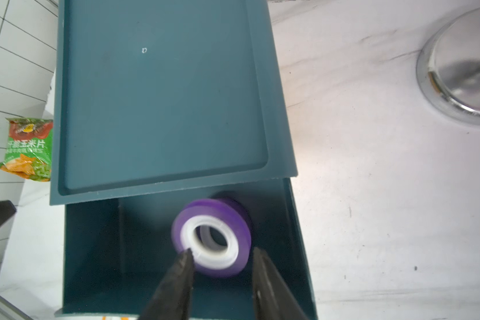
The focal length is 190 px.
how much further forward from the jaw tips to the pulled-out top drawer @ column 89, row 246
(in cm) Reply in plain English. The forward distance from the fingertips along the approach axis to the pulled-out top drawer @ column 89, row 246 is 6.2 cm.
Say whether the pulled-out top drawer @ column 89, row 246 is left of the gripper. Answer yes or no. Yes
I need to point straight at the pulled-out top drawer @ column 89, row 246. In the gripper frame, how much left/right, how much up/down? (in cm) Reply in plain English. The sideways and vertical offset from the gripper's axis to the pulled-out top drawer @ column 89, row 246 is 12.6 cm to the left and 7.0 cm down.
